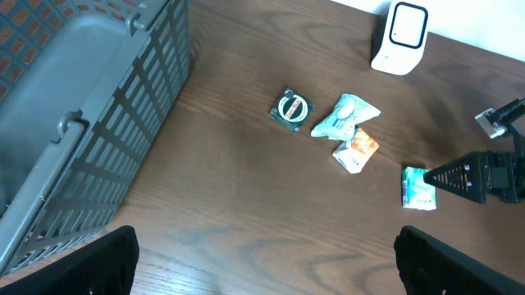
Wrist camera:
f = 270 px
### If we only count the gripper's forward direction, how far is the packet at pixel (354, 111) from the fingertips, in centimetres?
Approximately 40.4 cm

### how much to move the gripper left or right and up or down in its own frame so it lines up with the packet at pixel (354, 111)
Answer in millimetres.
168 mm to the right; 85 mm down

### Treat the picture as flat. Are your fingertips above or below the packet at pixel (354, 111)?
Below

